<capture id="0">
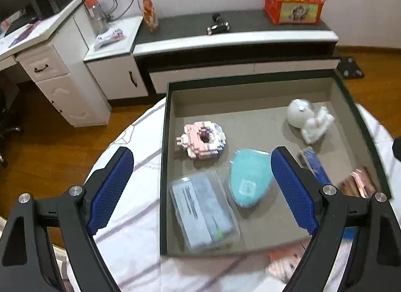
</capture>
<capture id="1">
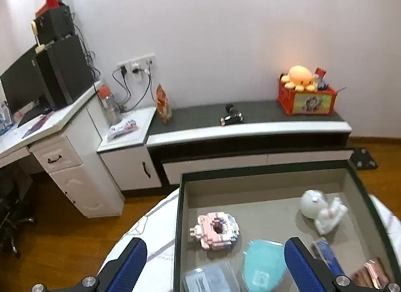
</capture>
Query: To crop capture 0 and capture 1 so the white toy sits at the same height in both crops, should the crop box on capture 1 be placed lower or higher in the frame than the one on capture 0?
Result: lower
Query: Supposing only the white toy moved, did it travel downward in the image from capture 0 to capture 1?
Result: yes
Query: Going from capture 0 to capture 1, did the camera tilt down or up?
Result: up
